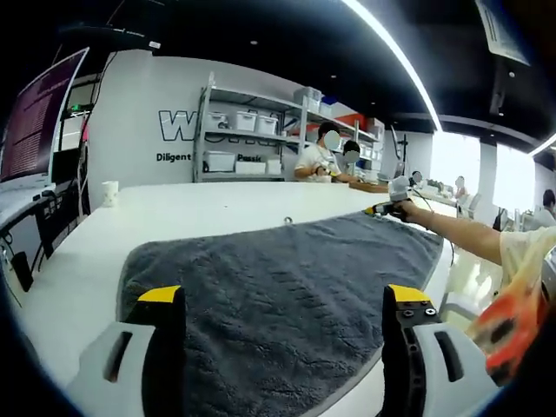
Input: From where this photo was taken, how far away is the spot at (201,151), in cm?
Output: 192.8 cm
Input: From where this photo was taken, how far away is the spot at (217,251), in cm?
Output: 28.5 cm
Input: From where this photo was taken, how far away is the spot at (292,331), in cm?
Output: 14.7 cm
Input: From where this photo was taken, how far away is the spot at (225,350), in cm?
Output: 11.4 cm
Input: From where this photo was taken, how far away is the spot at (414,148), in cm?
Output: 458.2 cm
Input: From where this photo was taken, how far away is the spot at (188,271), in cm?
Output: 21.8 cm
